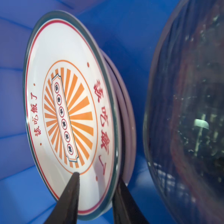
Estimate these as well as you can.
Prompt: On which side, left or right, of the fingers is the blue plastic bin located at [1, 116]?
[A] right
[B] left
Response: [B] left

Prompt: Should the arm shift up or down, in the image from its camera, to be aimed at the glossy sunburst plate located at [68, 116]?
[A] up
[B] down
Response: [A] up

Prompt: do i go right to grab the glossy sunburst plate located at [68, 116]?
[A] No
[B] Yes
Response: [A] No

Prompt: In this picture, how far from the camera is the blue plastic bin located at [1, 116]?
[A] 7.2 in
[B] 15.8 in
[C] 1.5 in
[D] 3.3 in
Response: [A] 7.2 in

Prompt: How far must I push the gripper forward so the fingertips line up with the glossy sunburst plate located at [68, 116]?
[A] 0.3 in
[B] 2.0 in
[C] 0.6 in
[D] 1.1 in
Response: [B] 2.0 in

